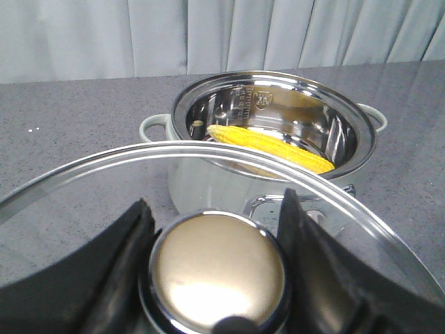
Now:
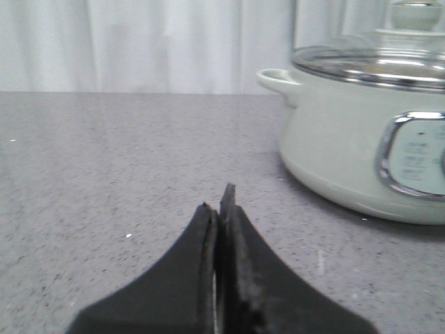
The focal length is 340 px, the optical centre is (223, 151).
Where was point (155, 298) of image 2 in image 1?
on the gripper
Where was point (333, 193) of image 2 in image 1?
hidden
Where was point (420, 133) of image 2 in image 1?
[271, 211]
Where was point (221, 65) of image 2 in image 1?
[111, 49]
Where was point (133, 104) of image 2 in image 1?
[14, 102]
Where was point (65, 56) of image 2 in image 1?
out of view
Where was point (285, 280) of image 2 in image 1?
on the gripper
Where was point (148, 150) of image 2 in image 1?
hidden
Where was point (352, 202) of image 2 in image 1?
hidden
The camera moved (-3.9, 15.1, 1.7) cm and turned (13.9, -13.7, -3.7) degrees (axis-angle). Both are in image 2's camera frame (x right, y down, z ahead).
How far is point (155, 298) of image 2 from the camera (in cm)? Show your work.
In image 1: it moves with the camera, so can't triangulate
Depth by eye ≈ 6.2 cm
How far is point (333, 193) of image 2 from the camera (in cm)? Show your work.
In image 1: hidden, so can't triangulate
Depth by eye ≈ 32.7 cm
